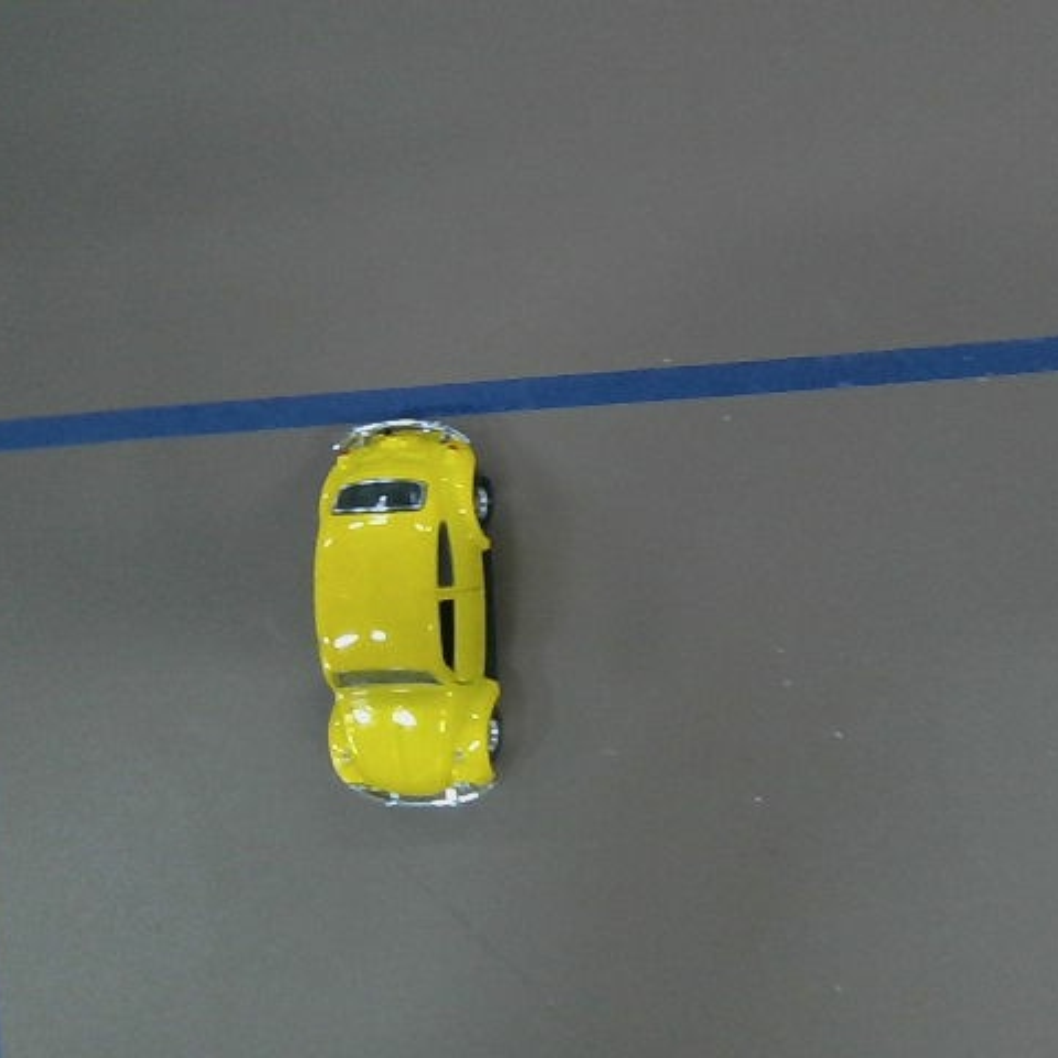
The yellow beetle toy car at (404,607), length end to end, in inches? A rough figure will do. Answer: Somewhere around 5 inches.
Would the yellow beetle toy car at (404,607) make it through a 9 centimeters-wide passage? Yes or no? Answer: Yes
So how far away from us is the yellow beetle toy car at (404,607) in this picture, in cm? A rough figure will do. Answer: 29 centimeters from the camera.
